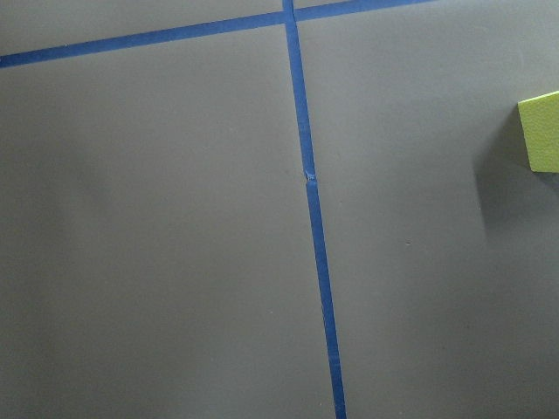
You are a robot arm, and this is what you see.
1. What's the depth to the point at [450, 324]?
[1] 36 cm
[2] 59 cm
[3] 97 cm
1
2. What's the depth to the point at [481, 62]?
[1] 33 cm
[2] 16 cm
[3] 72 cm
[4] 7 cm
1
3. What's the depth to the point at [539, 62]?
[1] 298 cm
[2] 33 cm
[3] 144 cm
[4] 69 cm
2
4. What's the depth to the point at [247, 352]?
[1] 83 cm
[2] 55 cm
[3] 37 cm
3
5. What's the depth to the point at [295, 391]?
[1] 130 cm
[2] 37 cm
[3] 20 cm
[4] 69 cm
2
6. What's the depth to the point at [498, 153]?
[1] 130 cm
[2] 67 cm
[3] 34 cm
3
